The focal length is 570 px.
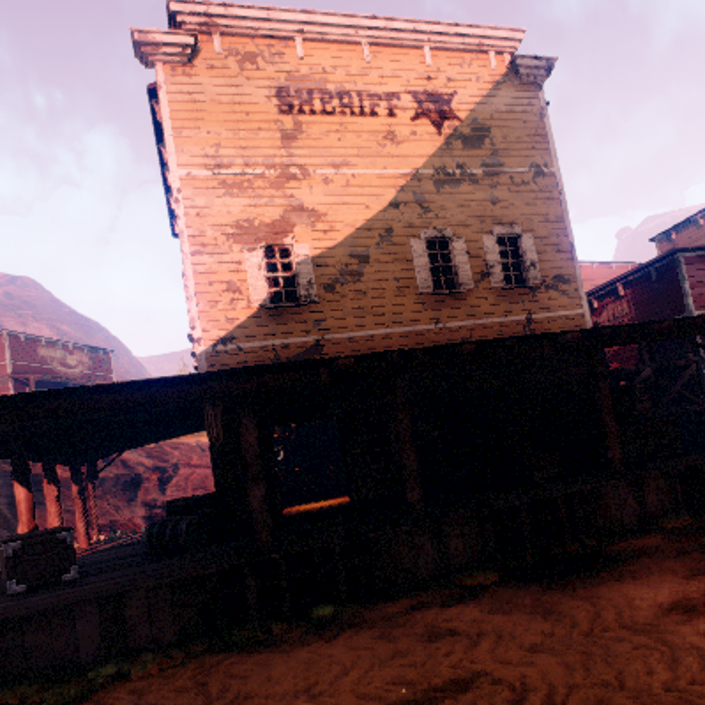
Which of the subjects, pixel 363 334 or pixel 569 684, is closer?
pixel 569 684

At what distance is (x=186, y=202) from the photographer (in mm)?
13113

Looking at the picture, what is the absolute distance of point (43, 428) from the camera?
1171 cm

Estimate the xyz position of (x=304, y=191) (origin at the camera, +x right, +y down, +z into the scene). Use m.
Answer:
(-1.06, -3.73, 13.82)

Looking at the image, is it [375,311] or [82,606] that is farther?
[375,311]

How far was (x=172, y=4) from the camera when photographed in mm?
13721

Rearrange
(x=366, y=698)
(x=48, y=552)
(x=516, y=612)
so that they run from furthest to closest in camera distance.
(x=48, y=552)
(x=516, y=612)
(x=366, y=698)

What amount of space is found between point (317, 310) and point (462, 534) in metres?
6.40

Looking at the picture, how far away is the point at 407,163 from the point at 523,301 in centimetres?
457

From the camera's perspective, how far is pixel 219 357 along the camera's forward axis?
41.1 ft

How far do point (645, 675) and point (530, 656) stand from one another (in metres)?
1.11

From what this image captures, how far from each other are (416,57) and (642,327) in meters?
9.53

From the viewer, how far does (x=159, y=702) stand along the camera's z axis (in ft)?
19.0

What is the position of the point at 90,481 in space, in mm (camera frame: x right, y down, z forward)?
(-8405, 4243, 18745)

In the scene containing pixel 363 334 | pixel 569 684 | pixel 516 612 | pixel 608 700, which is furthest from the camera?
pixel 363 334

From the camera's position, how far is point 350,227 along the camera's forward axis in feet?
45.6

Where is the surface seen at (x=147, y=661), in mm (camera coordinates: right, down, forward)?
(-2532, 3857, 6931)

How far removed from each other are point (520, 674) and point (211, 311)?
9.87 meters

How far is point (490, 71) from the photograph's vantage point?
52.0 feet

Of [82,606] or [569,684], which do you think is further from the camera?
[82,606]

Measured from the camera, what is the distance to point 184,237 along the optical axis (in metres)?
12.9

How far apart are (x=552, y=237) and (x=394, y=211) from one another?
4.46 m

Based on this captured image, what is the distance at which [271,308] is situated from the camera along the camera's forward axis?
42.6 feet
